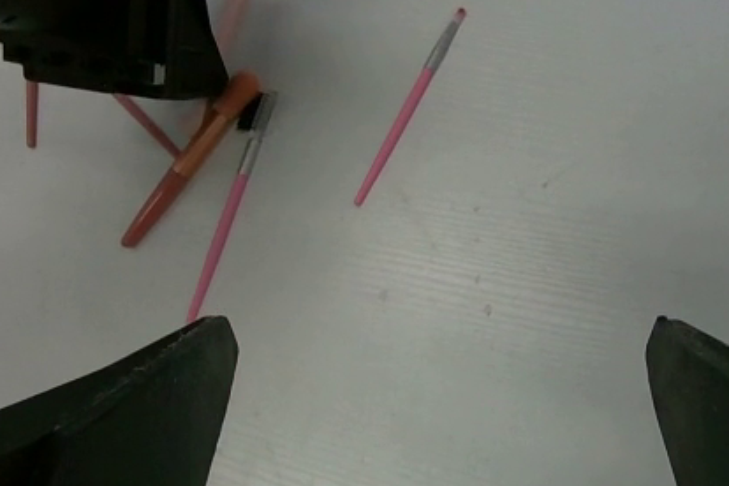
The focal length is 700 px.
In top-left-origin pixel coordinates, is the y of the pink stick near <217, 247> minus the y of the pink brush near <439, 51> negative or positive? positive
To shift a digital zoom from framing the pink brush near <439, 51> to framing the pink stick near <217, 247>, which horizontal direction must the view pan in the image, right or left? left
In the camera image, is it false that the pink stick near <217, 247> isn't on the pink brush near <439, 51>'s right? no
